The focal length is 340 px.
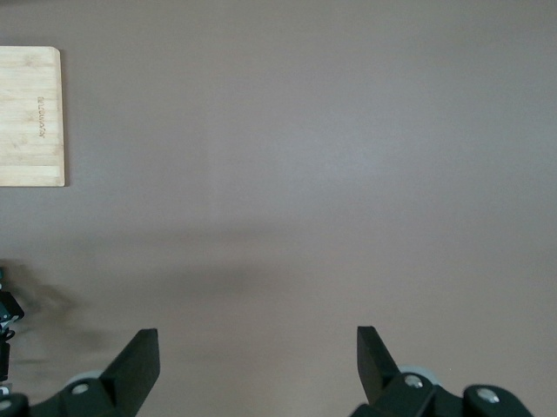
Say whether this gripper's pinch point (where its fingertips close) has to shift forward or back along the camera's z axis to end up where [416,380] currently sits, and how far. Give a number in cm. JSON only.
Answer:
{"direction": "back", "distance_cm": 6.1}

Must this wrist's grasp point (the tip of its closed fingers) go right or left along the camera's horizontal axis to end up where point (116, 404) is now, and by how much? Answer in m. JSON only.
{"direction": "left", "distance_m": 0.046}

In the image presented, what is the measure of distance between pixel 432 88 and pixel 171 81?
0.46 m

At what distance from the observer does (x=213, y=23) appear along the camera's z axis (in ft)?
1.92

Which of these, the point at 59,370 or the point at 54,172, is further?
the point at 59,370

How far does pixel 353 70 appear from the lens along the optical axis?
58.8cm

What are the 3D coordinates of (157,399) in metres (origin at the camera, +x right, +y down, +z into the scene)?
(-0.234, 0.359, 0.632)

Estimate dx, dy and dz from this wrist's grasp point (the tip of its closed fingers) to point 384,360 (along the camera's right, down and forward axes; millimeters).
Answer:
(47, -7, -47)

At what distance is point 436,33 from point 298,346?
61.1 cm

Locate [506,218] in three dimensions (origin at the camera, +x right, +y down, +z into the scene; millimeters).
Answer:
(406, 16, 602)

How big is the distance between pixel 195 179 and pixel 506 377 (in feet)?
2.23

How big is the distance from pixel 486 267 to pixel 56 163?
0.79m

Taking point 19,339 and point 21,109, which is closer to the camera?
point 21,109

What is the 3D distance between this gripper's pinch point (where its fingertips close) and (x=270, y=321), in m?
0.48

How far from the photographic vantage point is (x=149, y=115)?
0.60 metres

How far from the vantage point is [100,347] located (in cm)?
62.6

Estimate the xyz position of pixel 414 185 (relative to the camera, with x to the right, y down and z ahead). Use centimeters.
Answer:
(23.9, -4.4, 60.0)

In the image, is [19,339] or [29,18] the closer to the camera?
[29,18]

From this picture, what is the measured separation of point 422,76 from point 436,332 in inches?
18.23

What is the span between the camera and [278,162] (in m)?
0.60

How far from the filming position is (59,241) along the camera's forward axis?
613 millimetres

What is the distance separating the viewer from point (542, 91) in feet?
1.92

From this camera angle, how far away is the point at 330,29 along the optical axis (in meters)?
0.58

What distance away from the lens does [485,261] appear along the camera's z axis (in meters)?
0.61

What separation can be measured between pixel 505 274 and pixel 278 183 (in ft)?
1.46
